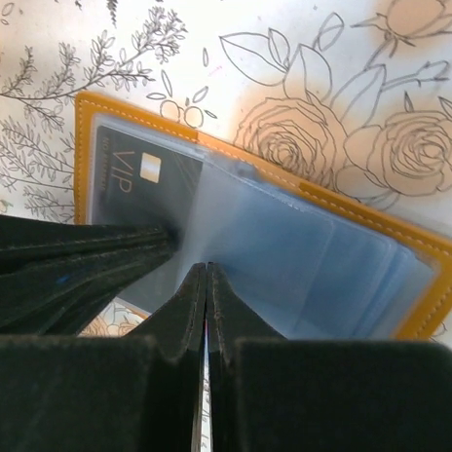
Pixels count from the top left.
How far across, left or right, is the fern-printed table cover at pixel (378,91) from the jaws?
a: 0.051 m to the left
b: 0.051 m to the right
b
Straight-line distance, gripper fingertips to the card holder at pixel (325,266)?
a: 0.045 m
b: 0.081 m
a
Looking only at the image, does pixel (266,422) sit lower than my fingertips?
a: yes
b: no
a
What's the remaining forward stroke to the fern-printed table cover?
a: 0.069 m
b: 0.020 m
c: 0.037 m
b
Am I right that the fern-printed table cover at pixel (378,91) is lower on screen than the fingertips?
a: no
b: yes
a
